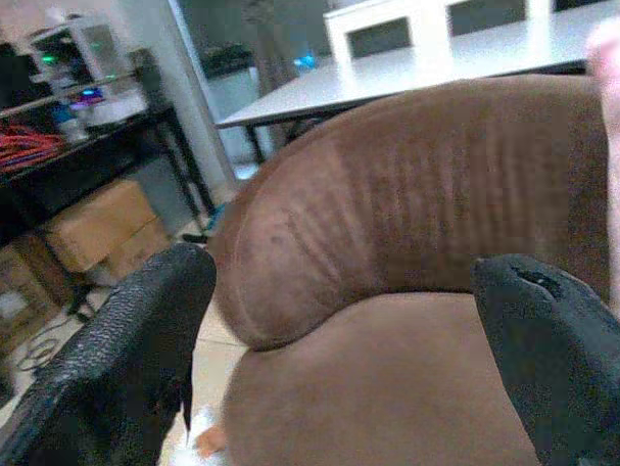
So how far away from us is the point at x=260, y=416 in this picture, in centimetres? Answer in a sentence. It's roughly 68.2 cm from the lens.
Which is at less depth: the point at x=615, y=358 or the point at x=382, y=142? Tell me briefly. The point at x=615, y=358, by the look of it.
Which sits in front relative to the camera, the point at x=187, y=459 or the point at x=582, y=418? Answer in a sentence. The point at x=582, y=418 is nearer the lens.
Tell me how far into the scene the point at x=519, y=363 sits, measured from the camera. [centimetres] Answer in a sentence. It's 8.1 cm away.
